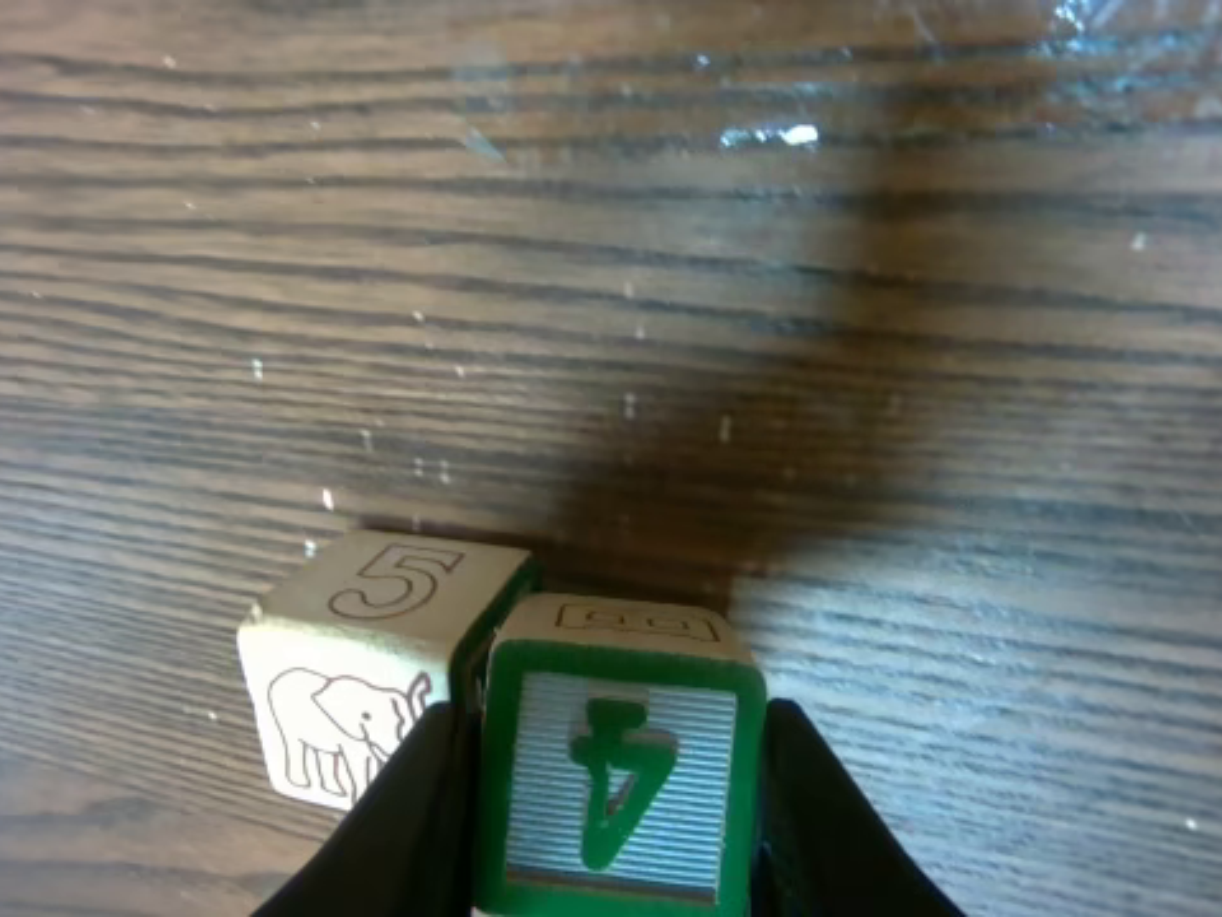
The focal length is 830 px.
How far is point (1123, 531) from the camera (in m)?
0.097
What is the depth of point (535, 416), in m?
0.115
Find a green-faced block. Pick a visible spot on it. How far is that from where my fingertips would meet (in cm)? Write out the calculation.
Where the fingertips would meet: at (581, 753), depth ~ 9.5 cm
Green-faced block: at (625, 683), depth ~ 8.1 cm
Ahead = object depth - fingertip depth = 8.1 - 9.5 = -1.4 cm
Right of the fingertips ~ 0.4 cm
Down from the fingertips ~ -1.2 cm
Total distance = sqrt(ahead**2 + right**2 + down**2) = sqrt((-1.4)**2 + 0.4**2 + (-1.2)**2) = 1.9 cm
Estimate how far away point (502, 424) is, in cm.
11.7
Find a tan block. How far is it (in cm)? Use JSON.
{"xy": [365, 638], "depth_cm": 9.5}
